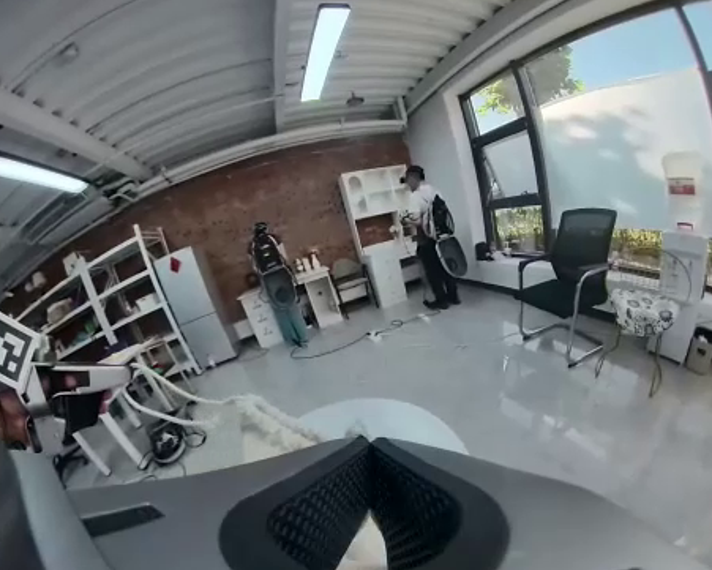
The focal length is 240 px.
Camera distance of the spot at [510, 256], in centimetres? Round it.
roughly 250 centimetres

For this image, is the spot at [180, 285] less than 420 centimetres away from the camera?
yes

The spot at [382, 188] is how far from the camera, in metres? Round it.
roughly 3.22 metres

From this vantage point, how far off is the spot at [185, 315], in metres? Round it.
roughly 2.44 metres

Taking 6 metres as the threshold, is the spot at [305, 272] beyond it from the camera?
no

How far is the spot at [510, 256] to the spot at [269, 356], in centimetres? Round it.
roughly 304 centimetres

